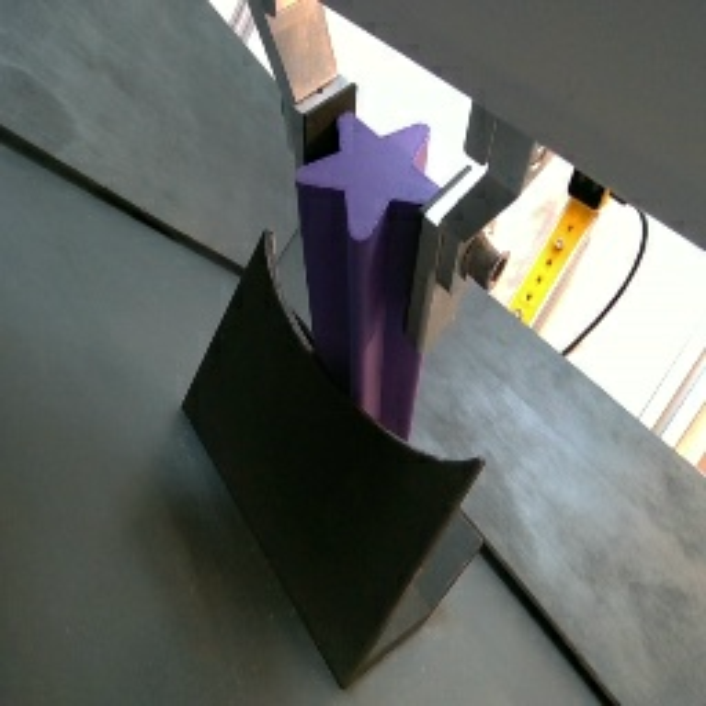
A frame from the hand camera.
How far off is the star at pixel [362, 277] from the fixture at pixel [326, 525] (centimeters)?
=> Around 7.5 cm, point to point.
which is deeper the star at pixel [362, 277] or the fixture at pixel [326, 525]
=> The fixture is deeper.
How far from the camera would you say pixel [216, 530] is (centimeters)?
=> Approximately 15.9 cm.
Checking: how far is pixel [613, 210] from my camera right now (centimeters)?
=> Around 54.0 cm.
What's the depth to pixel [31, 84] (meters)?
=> 0.298 m or so.
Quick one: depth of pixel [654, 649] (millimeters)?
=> Roughly 301 mm.
